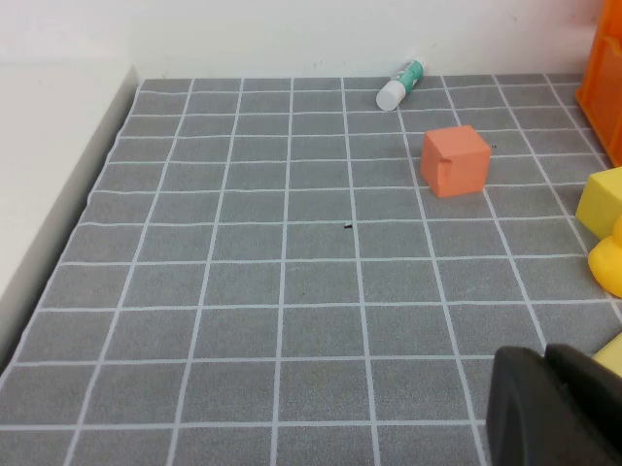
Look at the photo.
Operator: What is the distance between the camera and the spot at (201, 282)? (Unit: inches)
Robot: The camera is separated from the spot at (201, 282) by 15 inches.
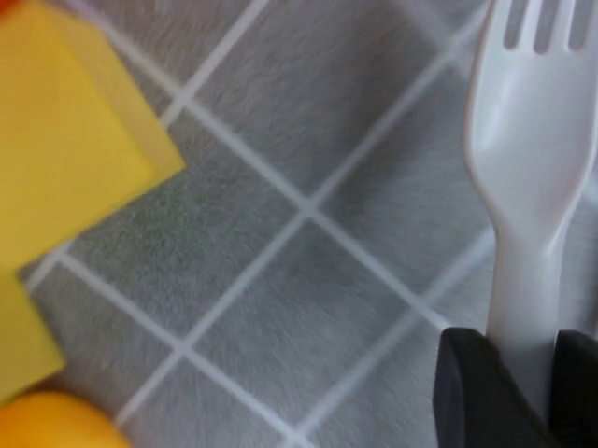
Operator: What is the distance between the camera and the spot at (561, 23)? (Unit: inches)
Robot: The camera is separated from the spot at (561, 23) by 4 inches.
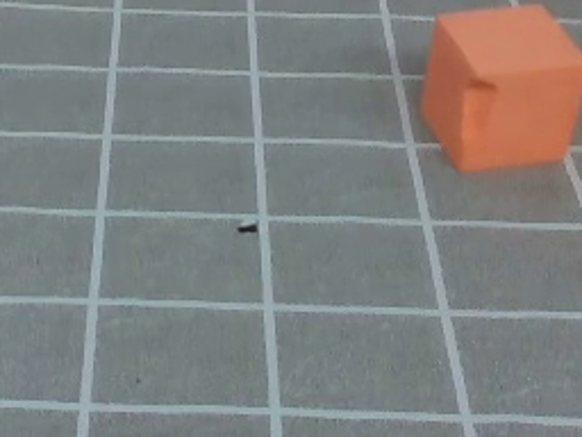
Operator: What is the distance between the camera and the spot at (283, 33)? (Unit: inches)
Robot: The camera is separated from the spot at (283, 33) by 21 inches.
